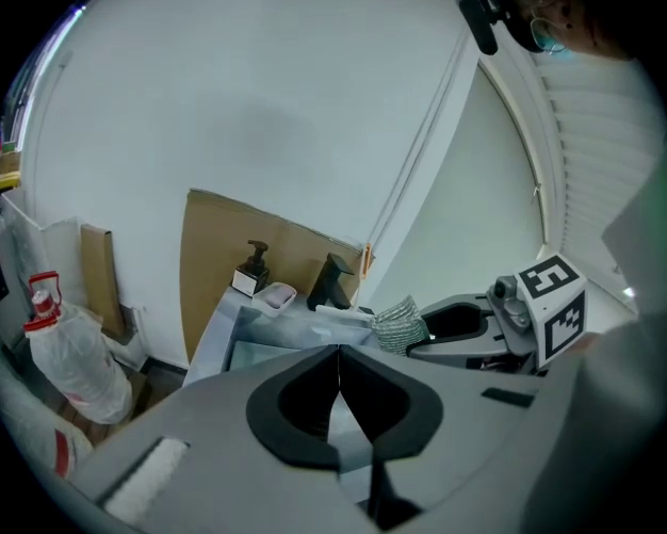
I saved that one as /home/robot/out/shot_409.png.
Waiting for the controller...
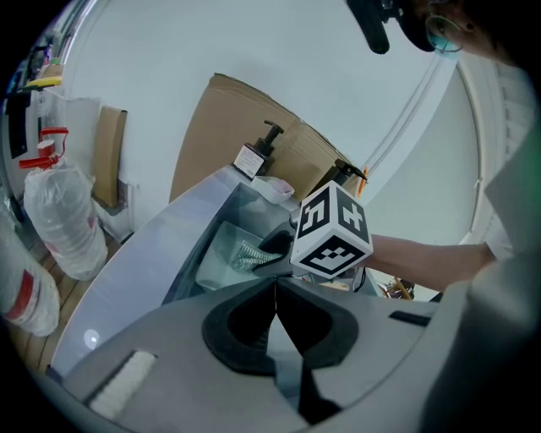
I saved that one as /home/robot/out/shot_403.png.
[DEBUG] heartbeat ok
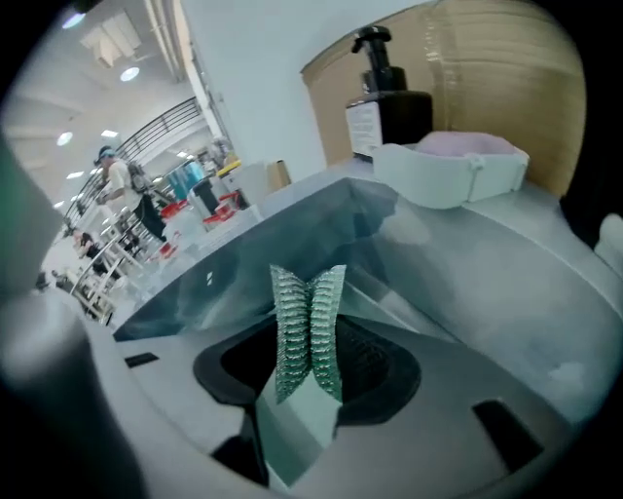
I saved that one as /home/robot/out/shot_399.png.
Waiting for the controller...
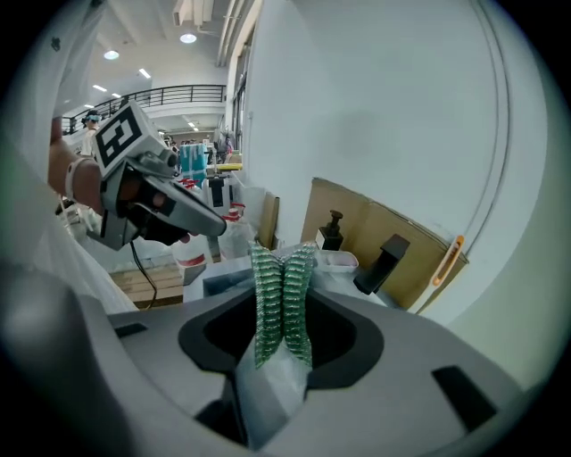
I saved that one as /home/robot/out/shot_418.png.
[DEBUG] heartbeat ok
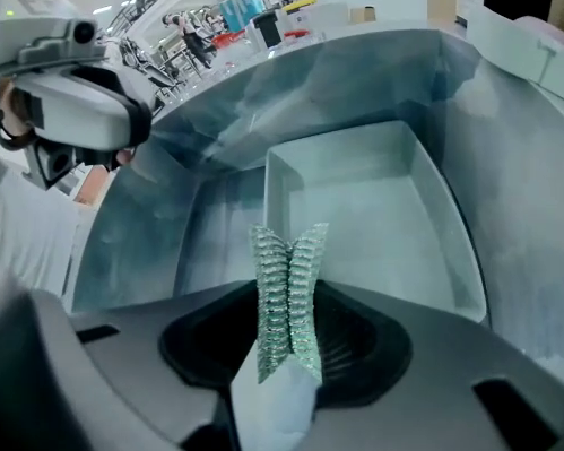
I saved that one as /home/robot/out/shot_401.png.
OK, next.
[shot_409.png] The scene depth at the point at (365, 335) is 51.1 cm.
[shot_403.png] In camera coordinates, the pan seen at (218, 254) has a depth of 23.7 cm.
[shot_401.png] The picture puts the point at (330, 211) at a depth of 17.4 cm.
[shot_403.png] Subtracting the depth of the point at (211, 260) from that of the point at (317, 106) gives 9.5 cm.
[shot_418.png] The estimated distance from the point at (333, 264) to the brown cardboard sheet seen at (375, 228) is 17.3 cm.
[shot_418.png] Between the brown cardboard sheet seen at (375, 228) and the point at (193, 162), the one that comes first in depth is the brown cardboard sheet seen at (375, 228).
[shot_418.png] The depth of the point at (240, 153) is 239.0 cm.
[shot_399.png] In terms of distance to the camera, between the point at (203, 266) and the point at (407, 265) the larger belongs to the point at (407, 265).
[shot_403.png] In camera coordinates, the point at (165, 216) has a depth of 10.4 cm.
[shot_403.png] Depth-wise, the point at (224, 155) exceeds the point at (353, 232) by 25.6 cm.
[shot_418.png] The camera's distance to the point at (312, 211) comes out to 64.3 cm.
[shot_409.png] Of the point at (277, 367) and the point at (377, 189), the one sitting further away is the point at (377, 189).
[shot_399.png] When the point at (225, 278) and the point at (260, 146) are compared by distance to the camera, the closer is the point at (225, 278).
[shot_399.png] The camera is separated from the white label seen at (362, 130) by 11.9 cm.
